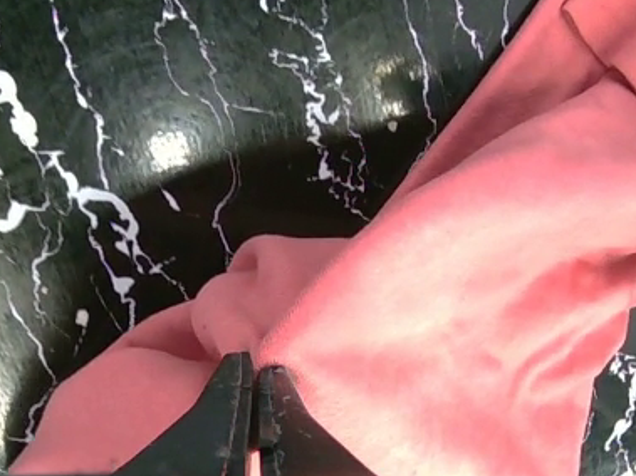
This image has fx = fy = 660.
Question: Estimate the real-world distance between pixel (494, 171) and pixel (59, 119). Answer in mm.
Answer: Roughly 164 mm.

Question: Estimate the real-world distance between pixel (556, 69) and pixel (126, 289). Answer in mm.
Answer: Roughly 216 mm.

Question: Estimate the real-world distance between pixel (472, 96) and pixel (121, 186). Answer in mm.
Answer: Roughly 159 mm.

